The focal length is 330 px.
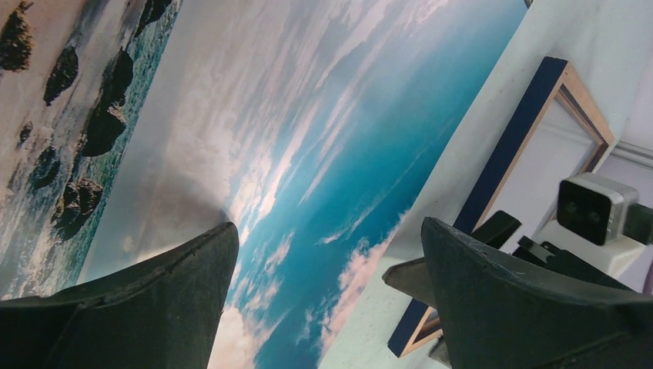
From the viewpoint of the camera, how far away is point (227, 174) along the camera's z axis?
0.137m

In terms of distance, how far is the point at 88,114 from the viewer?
9.7cm

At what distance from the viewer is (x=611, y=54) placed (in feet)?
1.286

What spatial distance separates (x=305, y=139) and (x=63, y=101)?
0.089 m

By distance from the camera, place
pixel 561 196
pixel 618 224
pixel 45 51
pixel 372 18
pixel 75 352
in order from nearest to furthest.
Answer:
pixel 75 352
pixel 45 51
pixel 372 18
pixel 618 224
pixel 561 196

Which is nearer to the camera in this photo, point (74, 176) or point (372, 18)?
point (74, 176)

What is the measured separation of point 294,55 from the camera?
0.130 meters

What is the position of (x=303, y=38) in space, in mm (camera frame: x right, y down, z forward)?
(-10, -58, 129)

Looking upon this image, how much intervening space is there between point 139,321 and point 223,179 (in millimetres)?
68

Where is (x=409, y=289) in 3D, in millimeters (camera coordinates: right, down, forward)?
(64, 82, 260)

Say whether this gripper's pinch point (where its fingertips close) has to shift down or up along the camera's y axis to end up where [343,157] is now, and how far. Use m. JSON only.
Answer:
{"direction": "up", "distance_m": 0.033}

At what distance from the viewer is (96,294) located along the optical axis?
0.067 m

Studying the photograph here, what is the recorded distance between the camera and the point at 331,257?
214 mm

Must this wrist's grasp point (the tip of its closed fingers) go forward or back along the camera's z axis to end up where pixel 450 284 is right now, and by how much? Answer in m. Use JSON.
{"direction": "back", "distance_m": 0.036}

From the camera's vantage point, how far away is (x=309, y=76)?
5.46 inches

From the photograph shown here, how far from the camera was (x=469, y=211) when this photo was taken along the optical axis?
0.320 meters

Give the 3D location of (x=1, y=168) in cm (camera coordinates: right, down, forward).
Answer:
(-9.0, -0.5, 9.1)

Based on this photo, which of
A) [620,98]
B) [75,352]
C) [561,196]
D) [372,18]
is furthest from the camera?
[620,98]

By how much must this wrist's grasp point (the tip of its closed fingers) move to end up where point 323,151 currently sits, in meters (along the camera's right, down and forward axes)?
(-0.001, -0.035, 0.015)

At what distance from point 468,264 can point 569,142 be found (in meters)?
0.475

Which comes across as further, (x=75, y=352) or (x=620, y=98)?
(x=620, y=98)

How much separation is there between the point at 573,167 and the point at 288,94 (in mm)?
596

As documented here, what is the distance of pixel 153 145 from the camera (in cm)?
11.3

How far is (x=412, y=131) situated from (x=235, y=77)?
0.398 ft

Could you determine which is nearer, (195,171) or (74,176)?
(74,176)

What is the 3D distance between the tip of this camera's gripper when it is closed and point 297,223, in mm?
33

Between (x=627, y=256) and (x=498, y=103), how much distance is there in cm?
13.9
